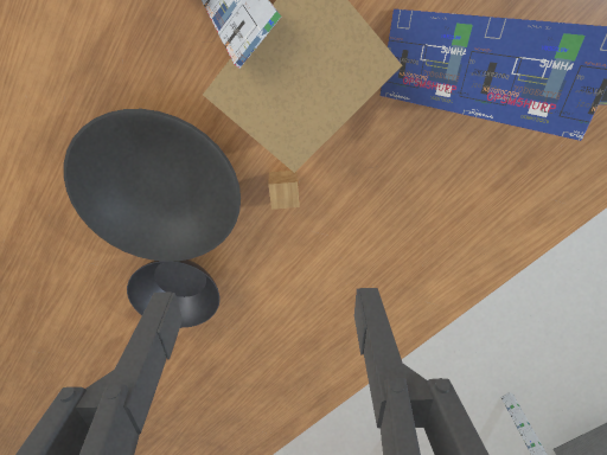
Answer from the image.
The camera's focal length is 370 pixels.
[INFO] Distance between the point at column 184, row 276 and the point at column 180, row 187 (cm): 14 cm
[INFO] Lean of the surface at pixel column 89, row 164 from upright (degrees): 39°
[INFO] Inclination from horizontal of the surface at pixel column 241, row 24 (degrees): 64°
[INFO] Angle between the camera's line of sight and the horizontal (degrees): 57°
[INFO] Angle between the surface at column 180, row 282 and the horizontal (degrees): 0°
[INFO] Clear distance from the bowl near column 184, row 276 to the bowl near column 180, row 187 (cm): 1 cm
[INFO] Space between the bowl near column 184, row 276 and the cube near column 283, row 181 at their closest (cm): 12 cm
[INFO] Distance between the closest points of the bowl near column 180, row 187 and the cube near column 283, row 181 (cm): 3 cm
